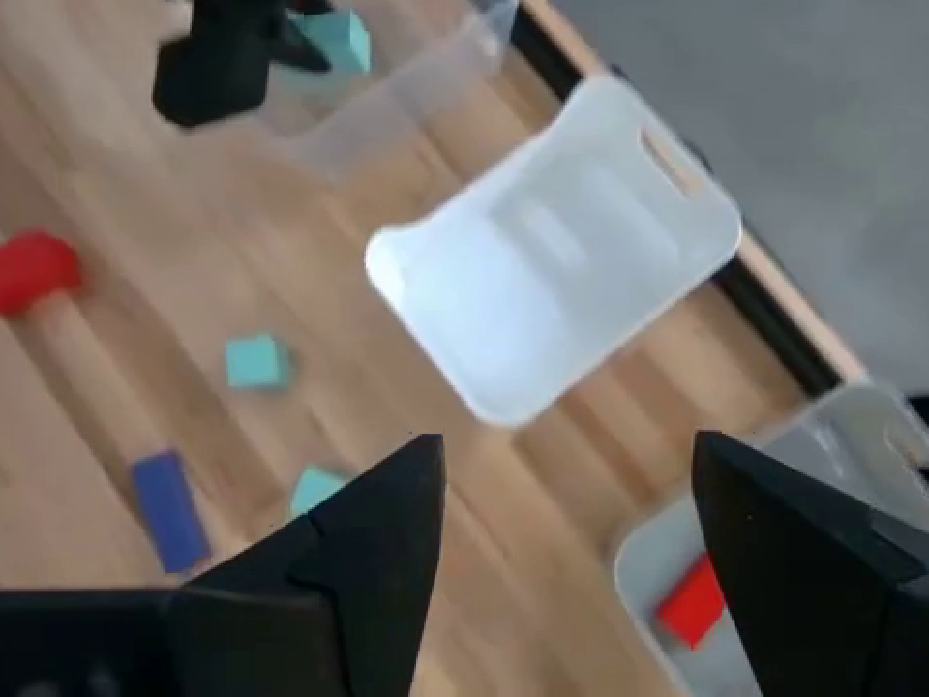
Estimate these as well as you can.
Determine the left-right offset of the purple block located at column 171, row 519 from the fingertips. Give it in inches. Around 9.1 in left.
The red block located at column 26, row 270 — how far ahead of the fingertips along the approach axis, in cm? Approximately 29.9 cm.
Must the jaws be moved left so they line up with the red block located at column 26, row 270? Yes.
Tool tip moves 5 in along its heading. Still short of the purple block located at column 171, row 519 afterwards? Yes.
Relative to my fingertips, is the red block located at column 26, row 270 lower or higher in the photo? The red block located at column 26, row 270 is higher in the photo.
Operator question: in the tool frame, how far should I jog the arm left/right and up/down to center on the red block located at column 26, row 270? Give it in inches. Move the gripper 13.0 in left and 1.4 in down.
